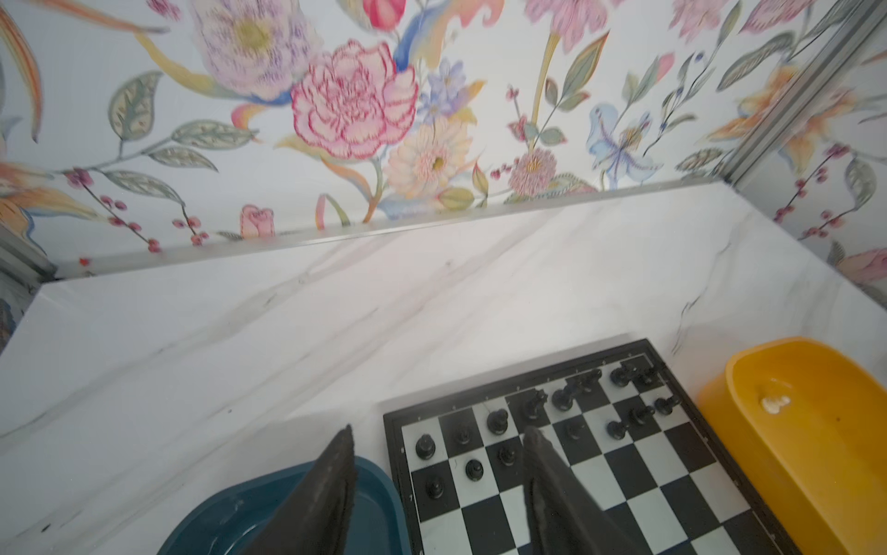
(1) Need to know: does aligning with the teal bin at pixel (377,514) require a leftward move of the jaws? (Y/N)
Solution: Y
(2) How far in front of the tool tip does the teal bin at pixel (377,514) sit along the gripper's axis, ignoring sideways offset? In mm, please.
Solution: Roughly 90 mm ahead of the tips.
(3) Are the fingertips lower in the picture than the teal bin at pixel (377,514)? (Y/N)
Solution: N.
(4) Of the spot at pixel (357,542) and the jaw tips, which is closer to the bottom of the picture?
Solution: The spot at pixel (357,542) is closer to the bottom edge than the jaw tips.
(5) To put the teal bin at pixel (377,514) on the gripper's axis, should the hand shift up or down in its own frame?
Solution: You'd move down.
